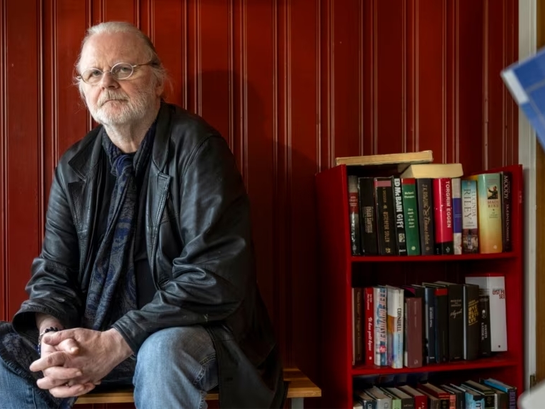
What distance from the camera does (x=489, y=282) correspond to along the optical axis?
1909 mm

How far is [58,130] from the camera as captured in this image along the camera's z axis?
1.96 metres

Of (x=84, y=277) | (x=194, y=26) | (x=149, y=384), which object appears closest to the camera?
(x=149, y=384)

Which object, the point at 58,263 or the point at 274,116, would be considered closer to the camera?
the point at 58,263

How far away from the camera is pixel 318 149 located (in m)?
2.08

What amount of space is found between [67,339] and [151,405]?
264 mm

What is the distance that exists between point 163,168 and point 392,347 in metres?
0.89

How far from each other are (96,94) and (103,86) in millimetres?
39

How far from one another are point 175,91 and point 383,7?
845mm

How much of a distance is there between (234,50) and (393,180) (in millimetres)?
756

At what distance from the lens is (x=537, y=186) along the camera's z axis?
185 centimetres

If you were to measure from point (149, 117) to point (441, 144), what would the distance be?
1104 millimetres

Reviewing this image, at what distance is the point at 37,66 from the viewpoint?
6.39ft

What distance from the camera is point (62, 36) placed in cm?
196

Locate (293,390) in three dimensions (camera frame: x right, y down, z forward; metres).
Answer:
(0.06, 0.55, 1.67)

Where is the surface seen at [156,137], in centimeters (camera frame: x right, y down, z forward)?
(-34, -20, 165)

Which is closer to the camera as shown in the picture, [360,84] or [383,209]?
[383,209]

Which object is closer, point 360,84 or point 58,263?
point 58,263

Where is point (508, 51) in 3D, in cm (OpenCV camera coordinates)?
(88, -57, 211)

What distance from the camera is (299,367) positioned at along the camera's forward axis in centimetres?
206

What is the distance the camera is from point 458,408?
72.0 inches

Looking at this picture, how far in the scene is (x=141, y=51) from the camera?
1719mm

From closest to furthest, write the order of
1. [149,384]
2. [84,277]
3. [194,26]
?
[149,384] → [84,277] → [194,26]
